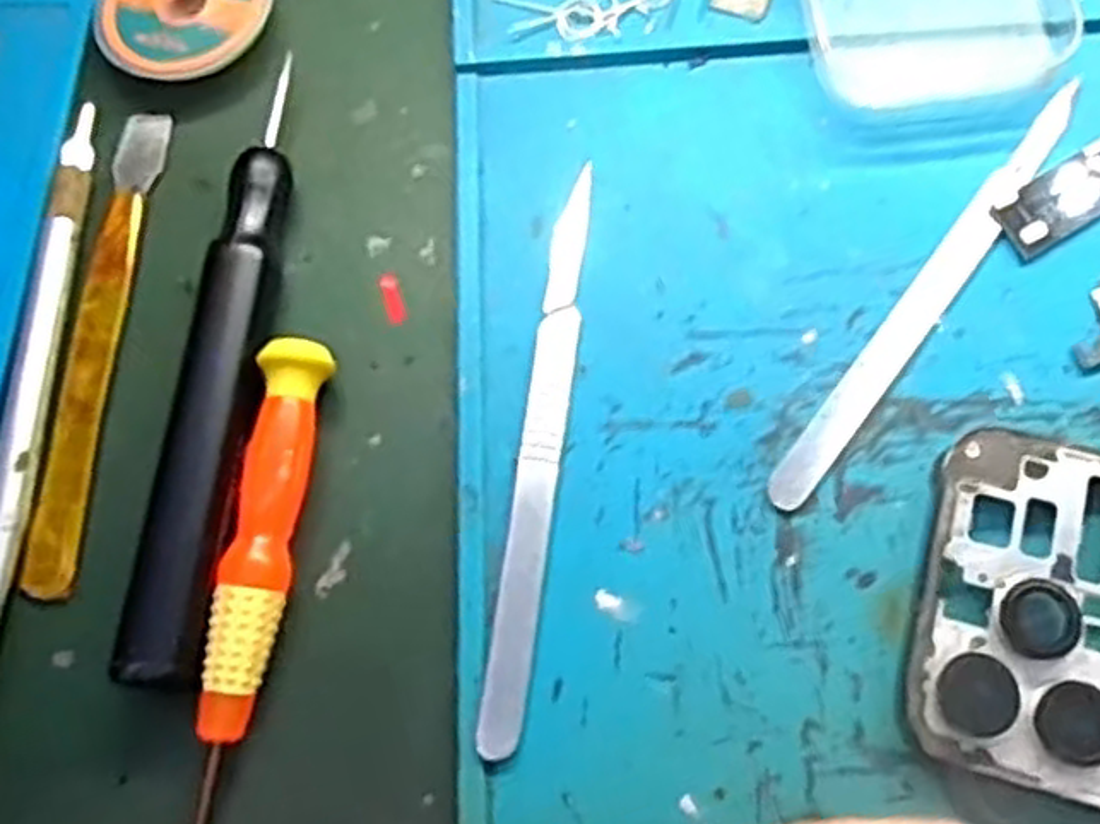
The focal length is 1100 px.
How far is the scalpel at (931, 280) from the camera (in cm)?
25.4
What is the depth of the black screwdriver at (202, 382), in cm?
24.8
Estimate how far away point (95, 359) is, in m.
0.255
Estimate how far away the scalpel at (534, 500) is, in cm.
24.3
